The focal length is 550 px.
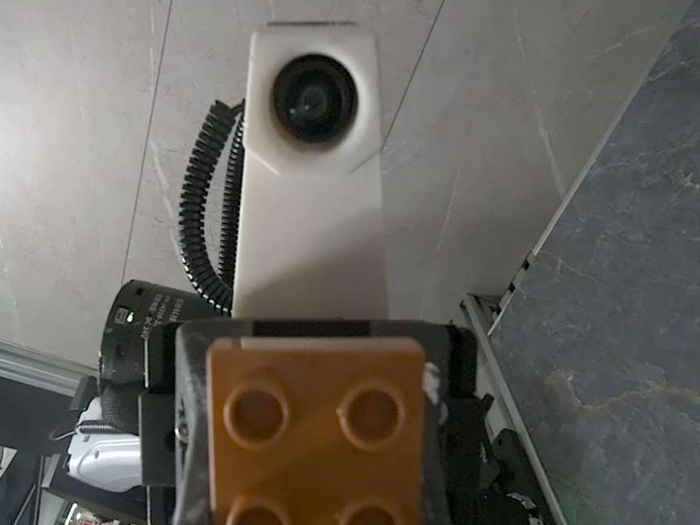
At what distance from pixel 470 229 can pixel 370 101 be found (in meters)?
0.570

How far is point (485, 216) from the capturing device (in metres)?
0.685

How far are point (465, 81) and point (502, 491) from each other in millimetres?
391

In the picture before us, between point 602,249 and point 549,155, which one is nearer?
point 602,249

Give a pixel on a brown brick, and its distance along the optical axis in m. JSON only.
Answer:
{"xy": [317, 523], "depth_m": 0.073}

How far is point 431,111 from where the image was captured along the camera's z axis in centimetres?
62.9

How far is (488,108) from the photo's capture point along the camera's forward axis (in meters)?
0.632

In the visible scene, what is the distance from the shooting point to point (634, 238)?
1.570ft

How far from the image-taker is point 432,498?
8.3cm

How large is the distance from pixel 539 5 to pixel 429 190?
0.638 ft

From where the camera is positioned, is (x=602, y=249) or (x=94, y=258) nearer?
(x=602, y=249)

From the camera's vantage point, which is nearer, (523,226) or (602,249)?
(602,249)

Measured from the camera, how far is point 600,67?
2.042ft

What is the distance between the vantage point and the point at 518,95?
62.8 centimetres

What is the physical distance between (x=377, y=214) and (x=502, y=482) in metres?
0.439

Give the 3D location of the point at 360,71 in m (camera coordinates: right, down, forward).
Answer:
(0.002, -0.041, 0.137)

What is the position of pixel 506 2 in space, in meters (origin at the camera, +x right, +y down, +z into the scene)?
(0.148, -0.231, 0.590)

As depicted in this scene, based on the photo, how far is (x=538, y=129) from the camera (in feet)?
2.114
